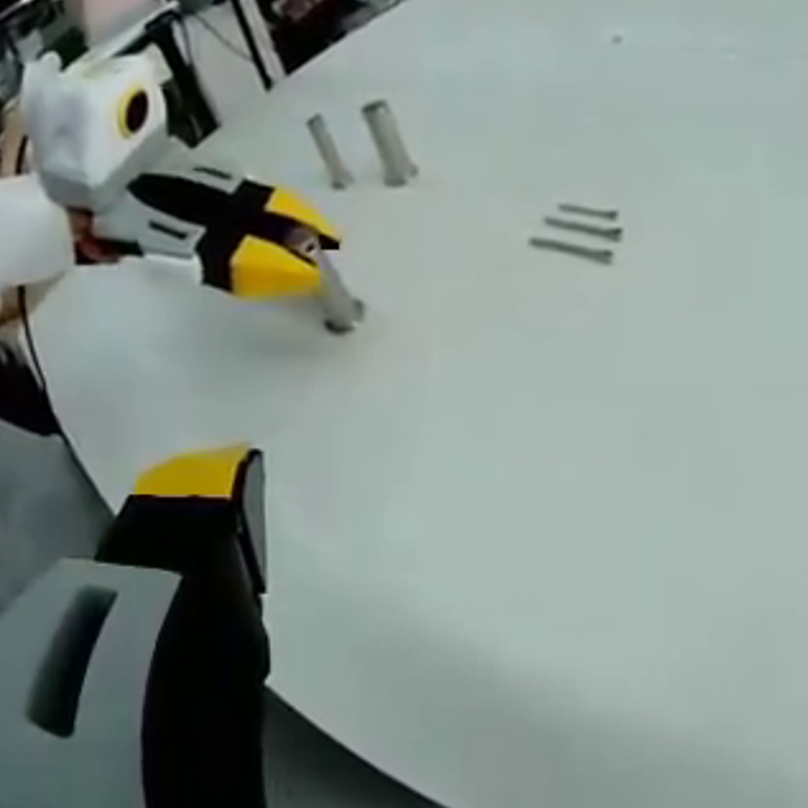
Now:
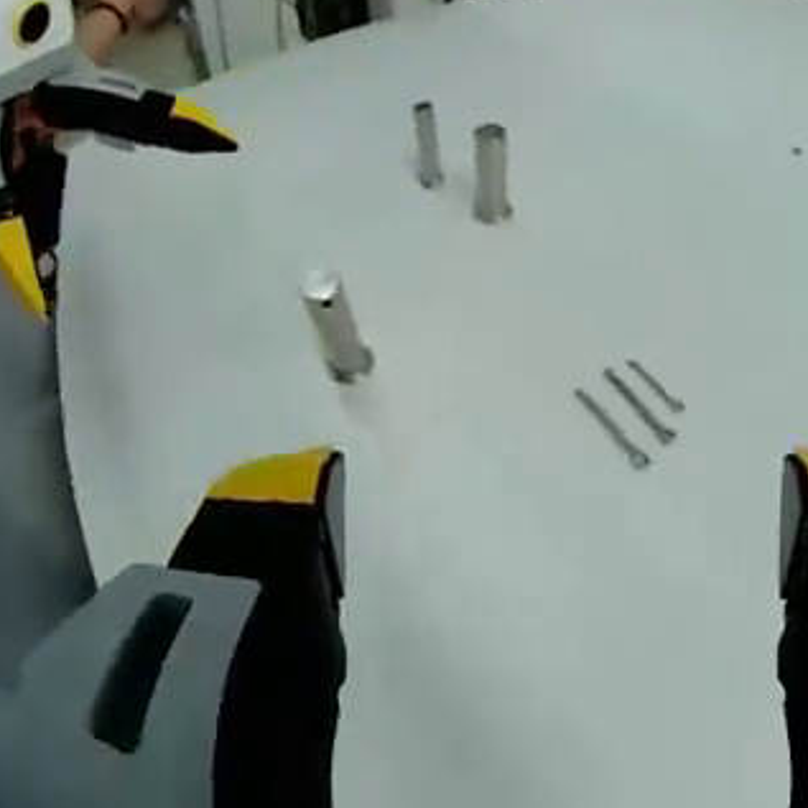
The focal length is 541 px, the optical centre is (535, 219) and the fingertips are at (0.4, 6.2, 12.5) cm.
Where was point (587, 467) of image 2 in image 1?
[565, 280]
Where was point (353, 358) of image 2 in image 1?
[347, 313]
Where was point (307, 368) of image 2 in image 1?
[306, 335]
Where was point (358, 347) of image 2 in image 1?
[350, 303]
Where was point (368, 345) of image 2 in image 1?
[357, 298]
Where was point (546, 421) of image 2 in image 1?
[514, 270]
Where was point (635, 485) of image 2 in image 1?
[609, 272]
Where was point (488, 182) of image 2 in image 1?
[389, 152]
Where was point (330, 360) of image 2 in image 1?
[327, 320]
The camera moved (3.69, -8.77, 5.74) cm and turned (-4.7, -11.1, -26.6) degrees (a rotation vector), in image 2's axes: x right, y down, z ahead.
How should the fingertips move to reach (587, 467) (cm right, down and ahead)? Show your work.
Match in image 1: (565, 280)
Lens distortion: too large to triangulate
Depth by eye ≈ 23.2 cm
Right of the camera ≈ 2.4 cm
Down from the camera ≈ 11.5 cm
Offset = (right, down, depth) − fingertips = (2.4, 11.5, 23.2) − (0.4, 6.2, 12.5) = (2.0, 5.3, 10.7) cm
Between the fingers? no
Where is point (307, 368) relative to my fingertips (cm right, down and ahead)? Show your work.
Match in image 1: (306, 335)
Lens distortion: too large to triangulate
Depth by eye ≈ 26.5 cm
Right of the camera ≈ -12.3 cm
Down from the camera ≈ 8.0 cm
Offset = (right, down, depth) − fingertips = (-12.3, 8.0, 26.5) − (0.4, 6.2, 12.5) = (-12.7, 1.8, 14.0) cm
Between the fingers? no
